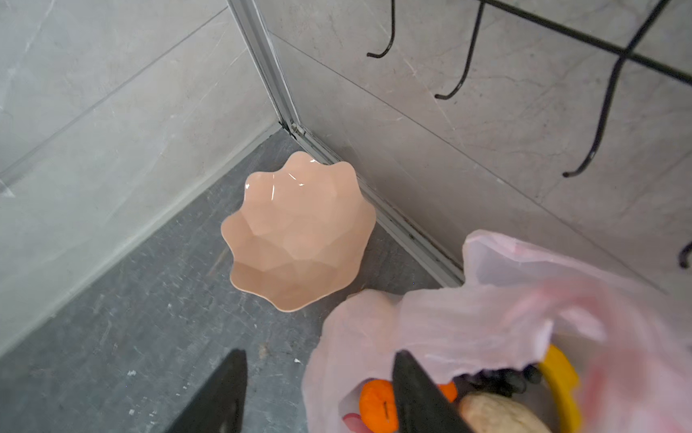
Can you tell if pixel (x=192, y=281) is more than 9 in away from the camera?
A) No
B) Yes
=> B) Yes
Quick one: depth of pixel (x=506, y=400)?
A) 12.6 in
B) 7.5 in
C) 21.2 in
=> A) 12.6 in
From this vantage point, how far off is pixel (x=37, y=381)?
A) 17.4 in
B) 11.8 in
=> A) 17.4 in
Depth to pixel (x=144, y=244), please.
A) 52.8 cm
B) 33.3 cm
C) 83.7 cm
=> A) 52.8 cm
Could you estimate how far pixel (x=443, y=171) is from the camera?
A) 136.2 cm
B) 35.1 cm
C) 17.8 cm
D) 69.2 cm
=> B) 35.1 cm
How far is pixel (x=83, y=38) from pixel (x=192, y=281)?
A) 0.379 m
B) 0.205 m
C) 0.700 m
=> A) 0.379 m
